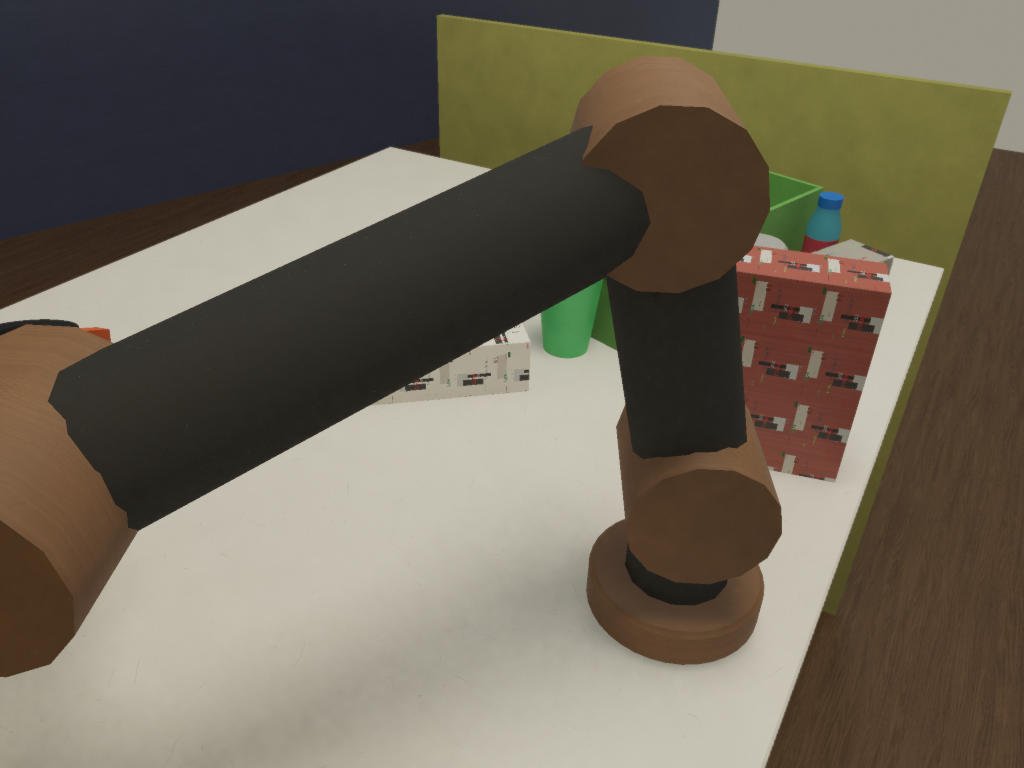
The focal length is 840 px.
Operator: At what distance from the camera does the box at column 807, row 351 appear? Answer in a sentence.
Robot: The camera depth at the box at column 807, row 351 is 0.737 m.
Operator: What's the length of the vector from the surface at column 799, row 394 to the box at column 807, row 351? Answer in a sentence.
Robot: distance from the surface at column 799, row 394 to the box at column 807, row 351 is roughly 0.045 m
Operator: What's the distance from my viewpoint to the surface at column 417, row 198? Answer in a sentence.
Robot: The photo places the surface at column 417, row 198 at a depth of 1.398 m.
